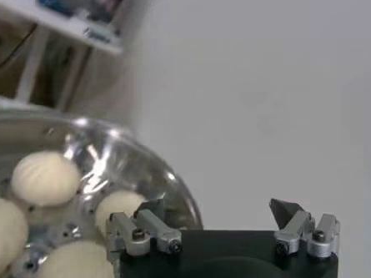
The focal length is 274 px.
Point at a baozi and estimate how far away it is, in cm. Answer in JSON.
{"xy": [46, 177], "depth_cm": 32.8}
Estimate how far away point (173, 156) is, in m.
0.71
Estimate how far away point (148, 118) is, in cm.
87.2
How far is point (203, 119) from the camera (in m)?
0.66
